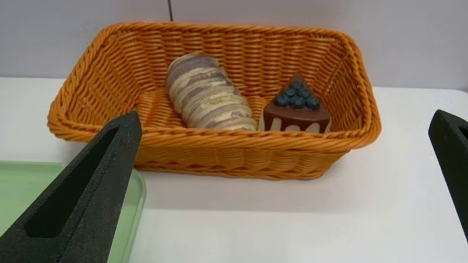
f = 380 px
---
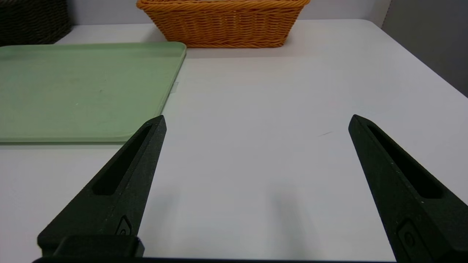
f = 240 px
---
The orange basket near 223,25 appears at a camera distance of 419 mm.
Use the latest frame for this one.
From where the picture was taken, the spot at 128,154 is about 91 mm away.
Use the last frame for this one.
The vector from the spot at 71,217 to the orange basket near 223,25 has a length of 413 mm.
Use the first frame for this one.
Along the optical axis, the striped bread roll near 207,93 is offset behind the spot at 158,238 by 57 mm.
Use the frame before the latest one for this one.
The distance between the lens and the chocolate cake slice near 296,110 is 382 mm.
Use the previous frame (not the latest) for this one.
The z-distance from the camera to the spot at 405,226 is 352 mm.
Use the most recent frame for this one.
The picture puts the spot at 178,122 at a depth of 300 mm.
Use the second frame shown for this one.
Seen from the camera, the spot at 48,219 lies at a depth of 204 mm.
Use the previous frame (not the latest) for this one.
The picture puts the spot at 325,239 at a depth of 343 mm.
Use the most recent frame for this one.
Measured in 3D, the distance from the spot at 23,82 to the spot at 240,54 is 362 mm.
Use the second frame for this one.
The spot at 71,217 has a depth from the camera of 64 mm.
